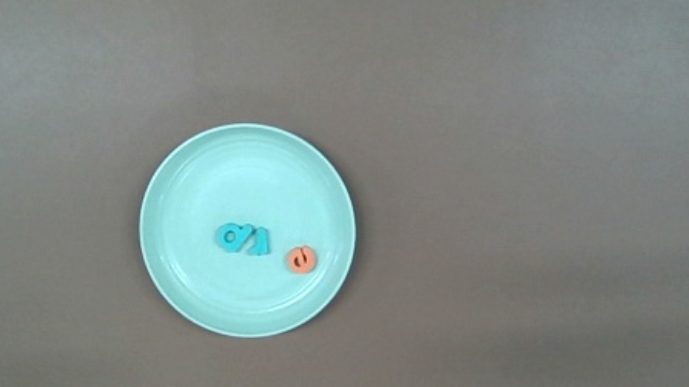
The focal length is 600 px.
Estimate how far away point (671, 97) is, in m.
0.548
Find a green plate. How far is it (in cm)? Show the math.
Position in the image: (194, 278)
Opposite edges: (139, 230), (356, 230)
Apparent size = 356 − 139 = 217 px
Real size ≈ 20.1 cm
Depth = focal length × real size / apparent size = 600 × 20.1 / 217 = 55.6 cm
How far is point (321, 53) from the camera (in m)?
0.545
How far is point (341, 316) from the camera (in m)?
0.586
